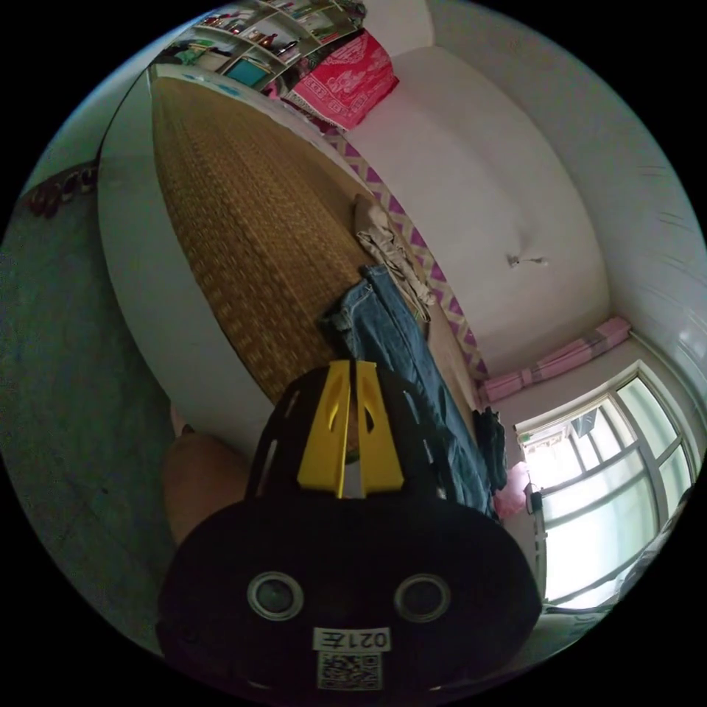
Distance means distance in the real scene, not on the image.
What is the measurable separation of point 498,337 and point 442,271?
1.081 m

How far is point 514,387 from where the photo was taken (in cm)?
211.7

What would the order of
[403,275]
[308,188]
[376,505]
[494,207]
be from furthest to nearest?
[494,207] → [403,275] → [308,188] → [376,505]

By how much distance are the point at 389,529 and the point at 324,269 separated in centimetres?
30.7

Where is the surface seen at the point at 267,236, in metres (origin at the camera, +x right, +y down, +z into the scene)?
(-0.109, -0.149, 0.214)

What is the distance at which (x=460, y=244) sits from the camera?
190.4 cm

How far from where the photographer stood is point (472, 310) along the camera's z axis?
221.7cm

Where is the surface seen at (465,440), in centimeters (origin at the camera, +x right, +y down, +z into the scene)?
(42.4, 31.7, 71.9)

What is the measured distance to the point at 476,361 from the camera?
2483mm

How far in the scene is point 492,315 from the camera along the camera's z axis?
85.17 inches

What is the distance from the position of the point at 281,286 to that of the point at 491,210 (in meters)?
2.558

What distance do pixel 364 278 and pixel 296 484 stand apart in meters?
0.394

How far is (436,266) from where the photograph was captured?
211.3cm

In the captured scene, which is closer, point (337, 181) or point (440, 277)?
point (337, 181)

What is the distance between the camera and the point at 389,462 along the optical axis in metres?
0.068

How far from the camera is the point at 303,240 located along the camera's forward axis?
0.273 m

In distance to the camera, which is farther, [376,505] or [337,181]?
[337,181]

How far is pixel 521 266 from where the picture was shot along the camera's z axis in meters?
1.794

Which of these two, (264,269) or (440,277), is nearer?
(264,269)

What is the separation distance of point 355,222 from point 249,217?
0.390m

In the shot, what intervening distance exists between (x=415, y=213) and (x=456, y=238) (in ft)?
1.708

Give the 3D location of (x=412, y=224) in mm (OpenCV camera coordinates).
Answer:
(587, -1459, 1942)

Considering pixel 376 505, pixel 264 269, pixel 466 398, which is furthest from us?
pixel 466 398
